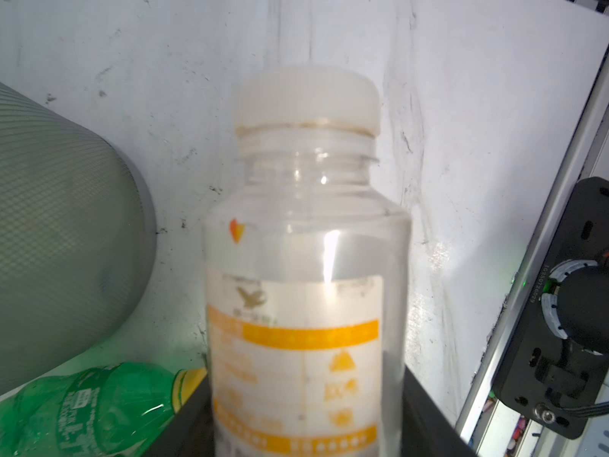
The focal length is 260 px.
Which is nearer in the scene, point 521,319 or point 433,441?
point 433,441

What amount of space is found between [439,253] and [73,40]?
1.387ft

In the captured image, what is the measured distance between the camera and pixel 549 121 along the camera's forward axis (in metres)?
0.228

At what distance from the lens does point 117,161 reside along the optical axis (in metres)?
0.235

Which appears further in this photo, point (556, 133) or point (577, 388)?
point (556, 133)

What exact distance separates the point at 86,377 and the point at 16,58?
320mm

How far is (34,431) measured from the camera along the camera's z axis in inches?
7.62

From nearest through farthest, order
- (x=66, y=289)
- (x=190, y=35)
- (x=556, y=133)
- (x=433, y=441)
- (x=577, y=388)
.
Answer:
(x=433, y=441), (x=66, y=289), (x=577, y=388), (x=556, y=133), (x=190, y=35)

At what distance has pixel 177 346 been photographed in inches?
9.72

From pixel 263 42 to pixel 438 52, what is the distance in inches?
6.73

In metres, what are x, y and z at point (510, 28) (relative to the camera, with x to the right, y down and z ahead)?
(0.196, -0.177, 0.236)

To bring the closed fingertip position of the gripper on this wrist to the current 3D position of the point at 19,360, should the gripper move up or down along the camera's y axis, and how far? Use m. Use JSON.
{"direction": "down", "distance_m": 0.027}

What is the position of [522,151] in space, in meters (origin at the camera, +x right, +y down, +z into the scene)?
(0.200, -0.066, 0.229)

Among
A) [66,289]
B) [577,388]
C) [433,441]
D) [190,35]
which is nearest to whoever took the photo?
[433,441]

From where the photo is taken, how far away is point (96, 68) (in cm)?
27.0

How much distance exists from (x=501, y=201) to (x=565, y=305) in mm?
90

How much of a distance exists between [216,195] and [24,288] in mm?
141

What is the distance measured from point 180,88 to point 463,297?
1.082 ft

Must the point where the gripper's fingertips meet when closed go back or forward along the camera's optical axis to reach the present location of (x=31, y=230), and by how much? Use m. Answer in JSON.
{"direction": "forward", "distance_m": 0.048}

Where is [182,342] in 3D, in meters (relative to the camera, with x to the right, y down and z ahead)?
(-0.114, 0.101, 0.247)

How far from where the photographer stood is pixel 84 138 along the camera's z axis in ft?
0.718

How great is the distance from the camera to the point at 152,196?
0.257 m

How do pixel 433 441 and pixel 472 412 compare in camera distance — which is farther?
pixel 472 412

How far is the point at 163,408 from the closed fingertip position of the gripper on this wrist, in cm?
17.4

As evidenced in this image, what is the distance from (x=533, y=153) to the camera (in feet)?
0.748

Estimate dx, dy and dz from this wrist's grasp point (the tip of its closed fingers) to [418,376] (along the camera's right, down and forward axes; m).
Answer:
(0.099, 0.074, 0.131)

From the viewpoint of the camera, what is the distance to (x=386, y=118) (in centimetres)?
24.1
